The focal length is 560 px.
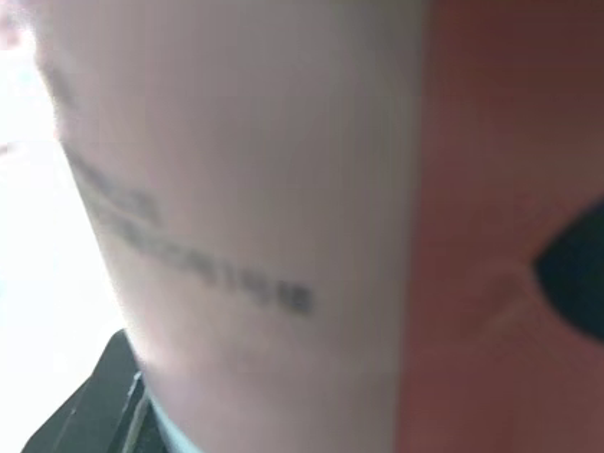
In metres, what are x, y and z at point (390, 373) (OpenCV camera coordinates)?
(0.010, 0.017, 0.063)

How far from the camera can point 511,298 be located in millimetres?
57

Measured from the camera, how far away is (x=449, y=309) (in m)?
0.06

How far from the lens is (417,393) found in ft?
0.21

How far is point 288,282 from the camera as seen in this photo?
60 mm

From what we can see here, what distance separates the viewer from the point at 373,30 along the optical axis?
4.8 centimetres

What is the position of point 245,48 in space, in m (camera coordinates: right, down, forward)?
(-0.005, -0.016, 0.051)

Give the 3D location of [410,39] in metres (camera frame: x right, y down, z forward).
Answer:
(0.009, -0.016, 0.048)

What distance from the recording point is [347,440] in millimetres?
67

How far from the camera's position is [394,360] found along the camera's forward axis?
0.06 metres

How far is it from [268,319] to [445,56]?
0.03 m

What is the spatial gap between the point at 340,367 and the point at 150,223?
2.7cm

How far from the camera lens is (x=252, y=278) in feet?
0.20

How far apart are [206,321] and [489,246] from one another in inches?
1.32

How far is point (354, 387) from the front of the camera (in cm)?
6.4

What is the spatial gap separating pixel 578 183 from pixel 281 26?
0.102 feet

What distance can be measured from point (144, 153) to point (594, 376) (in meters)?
0.06
